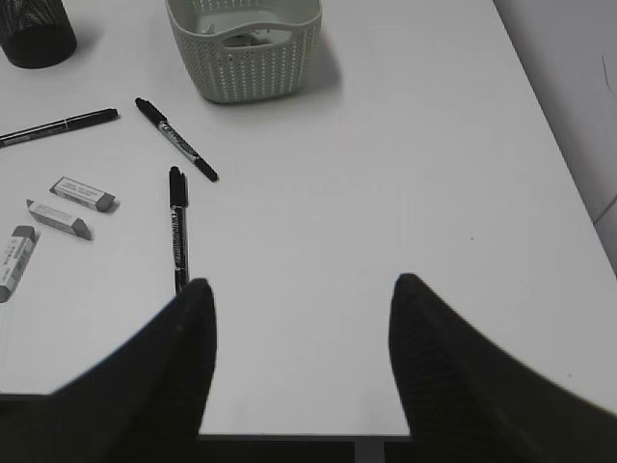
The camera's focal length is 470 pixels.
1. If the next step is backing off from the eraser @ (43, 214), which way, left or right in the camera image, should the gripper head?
right
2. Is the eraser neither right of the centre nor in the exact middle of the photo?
yes
